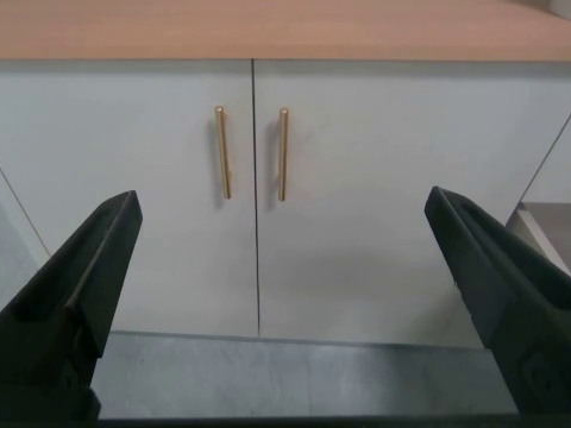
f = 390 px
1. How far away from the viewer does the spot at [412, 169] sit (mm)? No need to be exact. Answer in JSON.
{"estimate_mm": 570}
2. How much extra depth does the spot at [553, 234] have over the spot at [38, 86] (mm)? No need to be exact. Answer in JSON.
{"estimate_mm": 193}
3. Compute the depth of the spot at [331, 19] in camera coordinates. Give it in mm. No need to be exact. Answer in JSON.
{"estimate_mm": 533}
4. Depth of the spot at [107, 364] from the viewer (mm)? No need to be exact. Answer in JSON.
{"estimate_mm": 966}
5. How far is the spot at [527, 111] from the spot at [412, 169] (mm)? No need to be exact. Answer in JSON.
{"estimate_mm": 153}
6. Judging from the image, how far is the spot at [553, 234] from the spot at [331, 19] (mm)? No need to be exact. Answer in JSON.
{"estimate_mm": 505}
